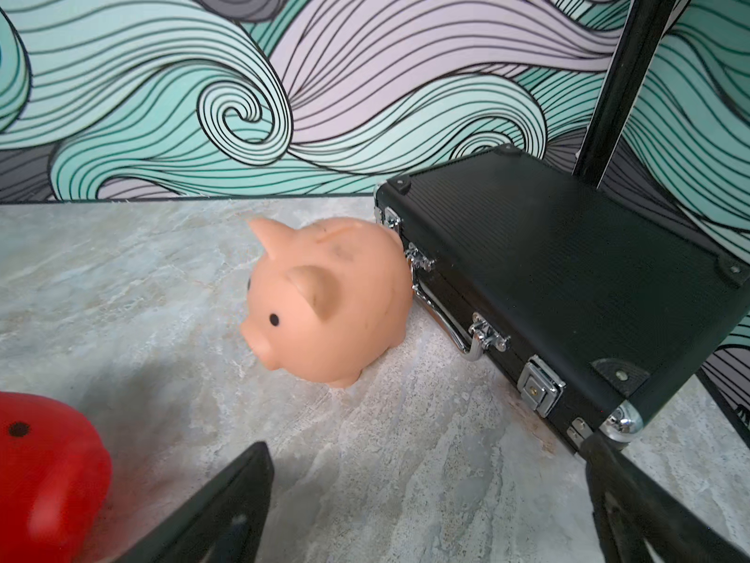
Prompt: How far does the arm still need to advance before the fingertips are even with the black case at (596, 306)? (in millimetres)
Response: The black case at (596, 306) is 142 millimetres ahead.

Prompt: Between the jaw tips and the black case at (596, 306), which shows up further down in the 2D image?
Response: In the 2D image, the jaw tips appear further down.

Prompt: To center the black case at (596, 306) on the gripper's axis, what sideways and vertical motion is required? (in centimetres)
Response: To center the black case at (596, 306) on the tool axis, the gripper moves 13 centimetres right and 4 centimetres down.

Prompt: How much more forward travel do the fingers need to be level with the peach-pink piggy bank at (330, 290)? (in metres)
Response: Roughly 0.10 metres.

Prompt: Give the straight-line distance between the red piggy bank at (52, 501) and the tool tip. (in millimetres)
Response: Around 173 millimetres to the red piggy bank at (52, 501).

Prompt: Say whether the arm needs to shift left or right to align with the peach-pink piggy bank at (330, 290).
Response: My answer: left.

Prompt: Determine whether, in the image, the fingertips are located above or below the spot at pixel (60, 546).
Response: The fingertips appear above the spot at pixel (60, 546) in the image.

